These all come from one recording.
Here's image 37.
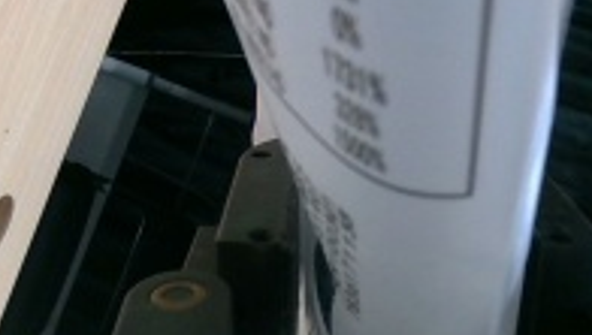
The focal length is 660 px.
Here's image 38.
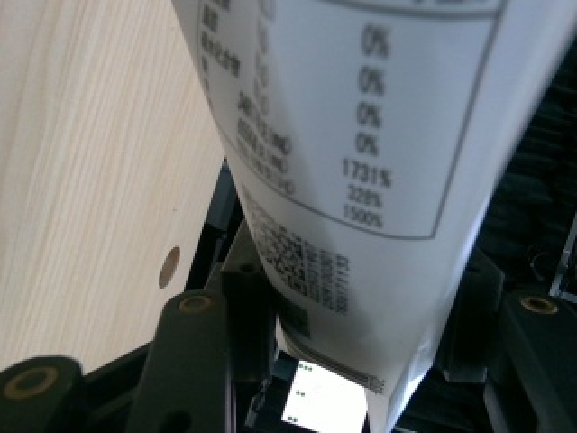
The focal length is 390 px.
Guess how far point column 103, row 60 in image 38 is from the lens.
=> It's about 0.7 feet away.
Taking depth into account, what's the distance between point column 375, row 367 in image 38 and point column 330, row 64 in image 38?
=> I'd say 0.2 feet.
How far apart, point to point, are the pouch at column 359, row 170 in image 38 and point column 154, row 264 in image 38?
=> Around 1.2 feet, point to point.
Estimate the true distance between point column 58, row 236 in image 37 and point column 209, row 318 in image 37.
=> That's roughly 4.4 feet.
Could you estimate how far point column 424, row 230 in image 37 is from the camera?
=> That's 0.2 feet.
